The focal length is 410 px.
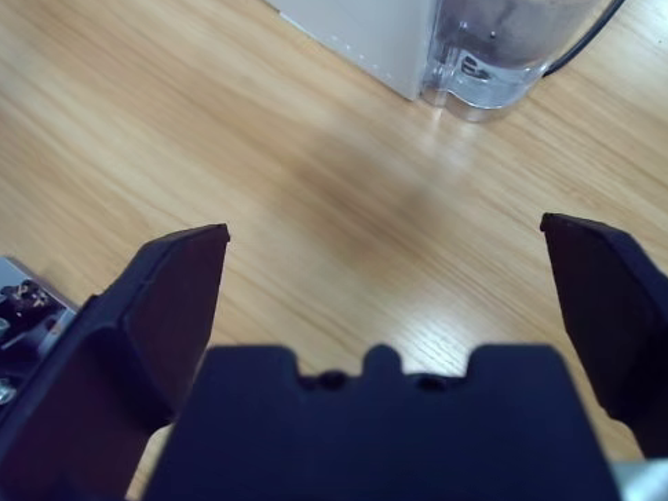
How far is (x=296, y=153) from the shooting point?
0.315 metres

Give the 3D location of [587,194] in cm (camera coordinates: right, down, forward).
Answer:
(18.8, -4.1, 28.5)

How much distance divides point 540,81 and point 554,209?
0.099 meters

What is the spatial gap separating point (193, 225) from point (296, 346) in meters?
0.119

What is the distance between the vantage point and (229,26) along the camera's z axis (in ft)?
1.079

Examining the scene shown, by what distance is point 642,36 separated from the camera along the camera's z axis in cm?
28.7

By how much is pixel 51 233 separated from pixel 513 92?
0.349m

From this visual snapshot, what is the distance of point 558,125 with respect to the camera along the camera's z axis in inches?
11.45

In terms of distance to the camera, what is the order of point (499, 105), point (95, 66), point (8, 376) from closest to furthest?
point (499, 105)
point (8, 376)
point (95, 66)

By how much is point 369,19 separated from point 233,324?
0.225 m

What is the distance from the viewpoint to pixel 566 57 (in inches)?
11.38

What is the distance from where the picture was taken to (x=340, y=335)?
0.300 metres

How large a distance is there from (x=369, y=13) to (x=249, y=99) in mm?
123

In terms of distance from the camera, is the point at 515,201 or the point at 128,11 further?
the point at 128,11

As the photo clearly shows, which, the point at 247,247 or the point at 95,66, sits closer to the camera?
the point at 247,247

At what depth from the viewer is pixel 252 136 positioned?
320mm

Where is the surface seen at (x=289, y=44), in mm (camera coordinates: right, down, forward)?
(-34, -159, 322)

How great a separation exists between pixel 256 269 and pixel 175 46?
0.187 metres

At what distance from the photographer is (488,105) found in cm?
27.0

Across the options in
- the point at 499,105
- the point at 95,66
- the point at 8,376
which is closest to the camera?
the point at 499,105

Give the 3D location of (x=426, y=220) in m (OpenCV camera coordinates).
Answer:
(0.068, -0.022, 0.298)

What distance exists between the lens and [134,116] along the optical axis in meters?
0.333
